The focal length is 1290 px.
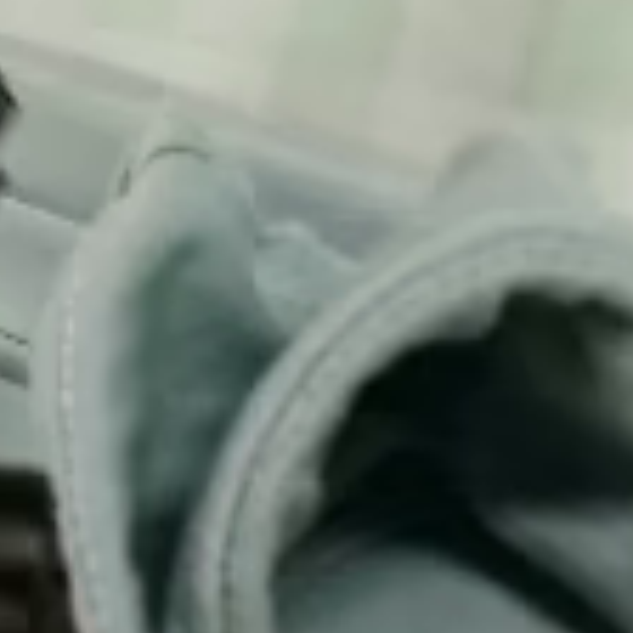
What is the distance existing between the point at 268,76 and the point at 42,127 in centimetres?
8.7

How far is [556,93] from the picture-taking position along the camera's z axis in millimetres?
396

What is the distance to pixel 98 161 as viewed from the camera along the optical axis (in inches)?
17.90

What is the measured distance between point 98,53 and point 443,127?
125 mm

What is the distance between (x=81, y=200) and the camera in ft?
1.503

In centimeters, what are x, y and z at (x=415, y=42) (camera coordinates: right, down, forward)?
(2.9, -8.2, 41.1)

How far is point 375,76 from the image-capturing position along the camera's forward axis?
41.6 cm

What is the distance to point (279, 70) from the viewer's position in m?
0.428

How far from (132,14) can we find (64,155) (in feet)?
0.175

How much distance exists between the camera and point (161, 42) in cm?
44.3

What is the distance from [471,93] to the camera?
40.6 cm

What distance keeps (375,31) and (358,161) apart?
39 mm

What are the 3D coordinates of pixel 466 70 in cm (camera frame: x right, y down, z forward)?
(4.4, -7.3, 40.6)

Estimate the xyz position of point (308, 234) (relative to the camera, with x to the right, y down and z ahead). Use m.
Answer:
(-0.003, -0.026, 0.426)

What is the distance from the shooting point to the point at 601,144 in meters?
0.392

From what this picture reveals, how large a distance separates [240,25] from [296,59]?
0.023 meters

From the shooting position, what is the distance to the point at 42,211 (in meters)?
0.464

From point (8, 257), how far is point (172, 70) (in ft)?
0.302
